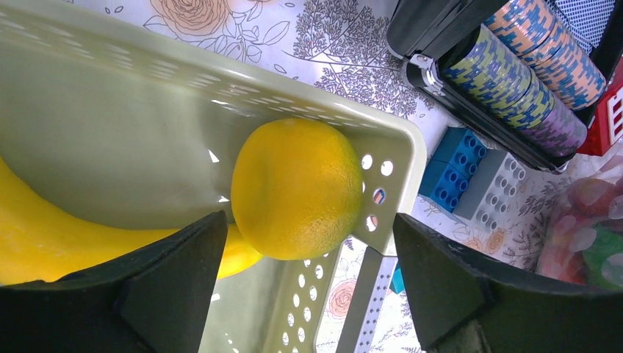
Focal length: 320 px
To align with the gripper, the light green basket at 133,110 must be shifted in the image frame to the right.
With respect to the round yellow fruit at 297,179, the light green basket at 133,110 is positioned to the left in the frame.
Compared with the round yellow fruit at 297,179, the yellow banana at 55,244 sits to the left in the photo.
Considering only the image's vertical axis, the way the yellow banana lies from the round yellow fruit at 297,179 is down.
